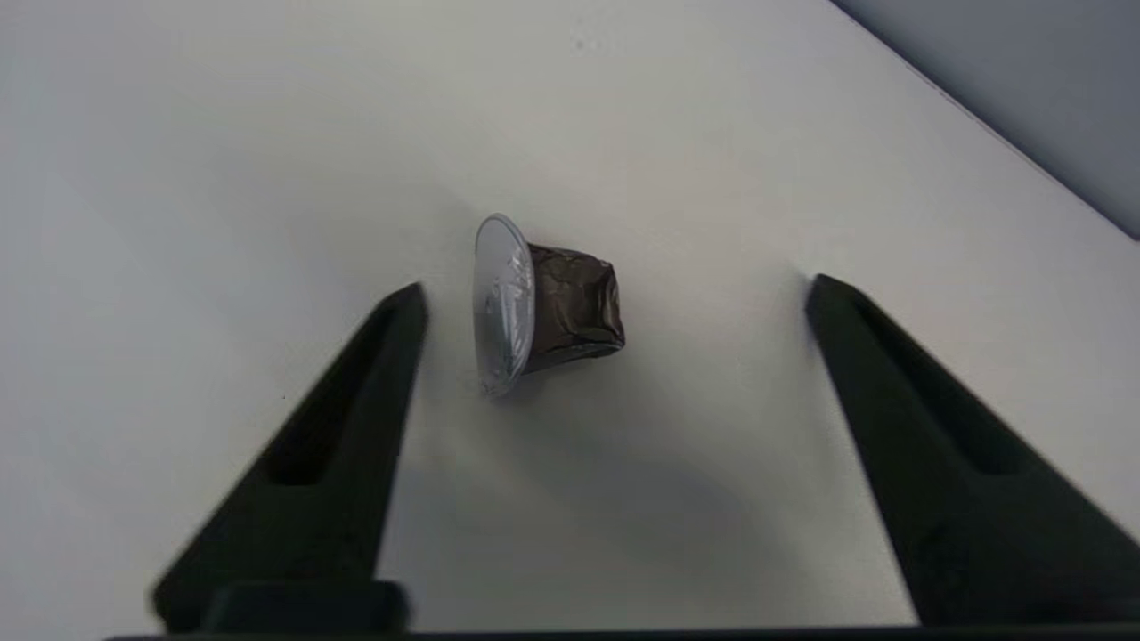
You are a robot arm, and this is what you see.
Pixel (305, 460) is 4.7 cm above the table.
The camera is 12.5 cm above the table.
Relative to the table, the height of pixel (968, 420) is 4.3 cm.
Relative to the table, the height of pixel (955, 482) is 4.9 cm.
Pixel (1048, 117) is 0.0 cm above the table.
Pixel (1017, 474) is 5.0 cm above the table.
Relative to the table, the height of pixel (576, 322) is 1.6 cm.
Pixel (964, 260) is 0.0 cm above the table.
